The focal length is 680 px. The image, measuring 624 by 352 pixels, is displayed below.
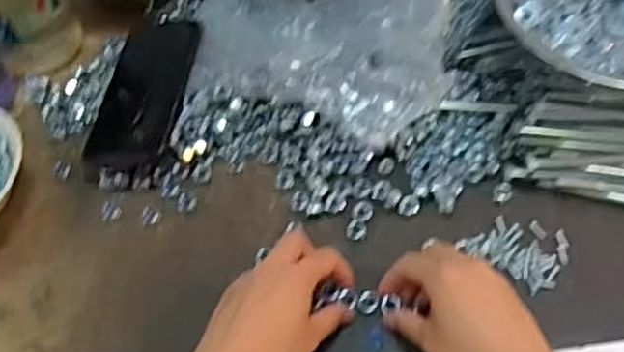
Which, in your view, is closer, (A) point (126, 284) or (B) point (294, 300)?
(B) point (294, 300)

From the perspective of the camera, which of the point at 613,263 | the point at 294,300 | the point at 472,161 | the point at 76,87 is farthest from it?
the point at 76,87

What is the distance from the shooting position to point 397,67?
1.660 feet

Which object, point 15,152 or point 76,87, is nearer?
point 15,152

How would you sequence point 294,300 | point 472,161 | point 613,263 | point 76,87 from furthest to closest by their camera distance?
point 76,87, point 472,161, point 613,263, point 294,300

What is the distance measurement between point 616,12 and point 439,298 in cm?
29.8

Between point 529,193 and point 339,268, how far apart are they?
0.188 meters

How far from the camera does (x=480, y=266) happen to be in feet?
1.533

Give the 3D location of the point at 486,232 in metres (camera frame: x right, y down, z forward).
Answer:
(0.146, 0.047, 0.558)

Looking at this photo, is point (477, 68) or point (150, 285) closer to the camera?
point (150, 285)

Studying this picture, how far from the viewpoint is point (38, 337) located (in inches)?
21.59

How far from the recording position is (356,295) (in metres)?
0.530

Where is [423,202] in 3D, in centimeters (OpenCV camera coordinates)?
(9.7, 2.2, 57.7)

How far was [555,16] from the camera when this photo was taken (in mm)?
549

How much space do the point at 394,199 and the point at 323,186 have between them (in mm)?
64

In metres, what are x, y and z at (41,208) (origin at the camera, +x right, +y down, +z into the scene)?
(-0.240, 0.028, 0.617)

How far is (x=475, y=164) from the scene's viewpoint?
589mm

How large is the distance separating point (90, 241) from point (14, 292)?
70mm

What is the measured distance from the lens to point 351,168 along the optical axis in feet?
1.979

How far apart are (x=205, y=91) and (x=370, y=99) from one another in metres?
0.193

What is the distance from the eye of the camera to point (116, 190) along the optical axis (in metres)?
0.616

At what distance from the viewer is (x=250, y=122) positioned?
0.630 meters

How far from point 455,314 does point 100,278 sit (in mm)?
296
